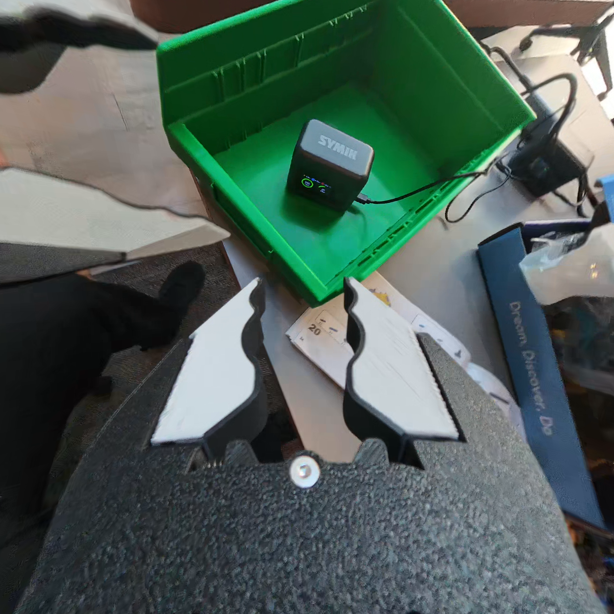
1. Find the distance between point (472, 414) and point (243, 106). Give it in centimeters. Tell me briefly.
31.2 cm
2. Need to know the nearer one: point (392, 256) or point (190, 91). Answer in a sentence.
The closer one is point (190, 91).
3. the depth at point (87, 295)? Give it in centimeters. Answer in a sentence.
It's roughly 40.0 cm from the lens.
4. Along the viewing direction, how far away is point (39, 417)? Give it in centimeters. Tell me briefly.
Roughly 29.5 cm.
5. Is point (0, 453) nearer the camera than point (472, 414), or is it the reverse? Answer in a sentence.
Point (472, 414) is closer to the camera.
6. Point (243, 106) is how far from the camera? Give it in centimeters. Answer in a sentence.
It's roughly 25.5 cm from the lens.
